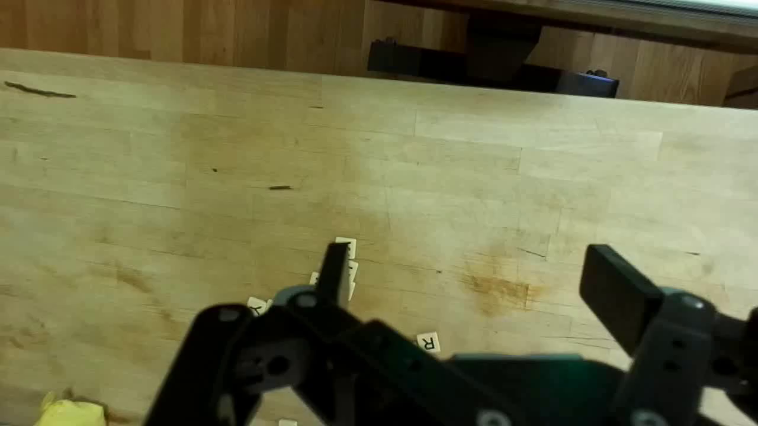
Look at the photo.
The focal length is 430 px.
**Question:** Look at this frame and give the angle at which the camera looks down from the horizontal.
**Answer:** 76°.

